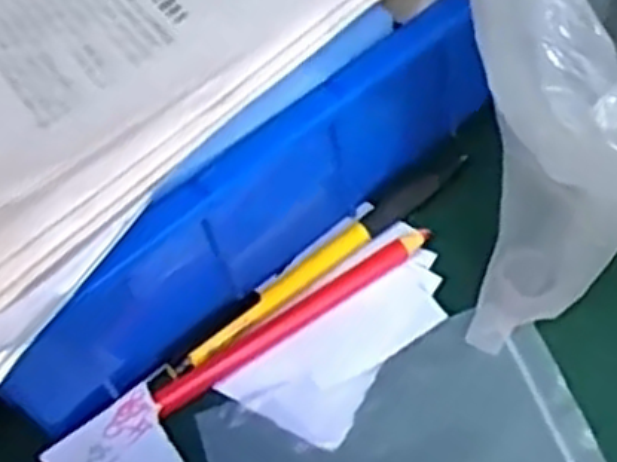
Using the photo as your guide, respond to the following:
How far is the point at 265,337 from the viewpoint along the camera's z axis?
1.255 feet

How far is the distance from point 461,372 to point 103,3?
0.178 meters

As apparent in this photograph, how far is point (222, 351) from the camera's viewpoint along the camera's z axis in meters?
0.382

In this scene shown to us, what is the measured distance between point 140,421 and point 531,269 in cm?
14.8

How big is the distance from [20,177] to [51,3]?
69 millimetres

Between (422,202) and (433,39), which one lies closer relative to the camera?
(433,39)

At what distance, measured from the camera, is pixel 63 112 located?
317mm

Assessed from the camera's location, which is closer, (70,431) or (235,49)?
(235,49)

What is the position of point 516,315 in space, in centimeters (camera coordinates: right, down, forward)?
(7.5, 3.0, 36.3)

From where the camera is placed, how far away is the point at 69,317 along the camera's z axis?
0.360 m

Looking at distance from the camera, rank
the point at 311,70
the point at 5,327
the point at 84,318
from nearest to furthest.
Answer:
1. the point at 5,327
2. the point at 311,70
3. the point at 84,318

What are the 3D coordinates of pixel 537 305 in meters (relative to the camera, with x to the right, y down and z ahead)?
(0.082, 0.026, 0.360)

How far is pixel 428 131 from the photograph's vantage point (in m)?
0.404

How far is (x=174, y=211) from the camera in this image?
319 millimetres

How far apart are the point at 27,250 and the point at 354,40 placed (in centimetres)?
12.3

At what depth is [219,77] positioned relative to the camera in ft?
1.009

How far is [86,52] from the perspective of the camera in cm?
32.7

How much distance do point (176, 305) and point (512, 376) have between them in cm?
12.5

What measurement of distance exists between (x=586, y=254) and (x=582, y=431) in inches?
2.38

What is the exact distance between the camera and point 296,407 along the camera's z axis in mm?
369

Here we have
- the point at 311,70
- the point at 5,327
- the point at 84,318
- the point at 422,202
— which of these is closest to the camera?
the point at 5,327

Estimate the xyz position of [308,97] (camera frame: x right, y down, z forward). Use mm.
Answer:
(0, -45, 337)

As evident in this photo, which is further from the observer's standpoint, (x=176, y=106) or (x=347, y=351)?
(x=347, y=351)
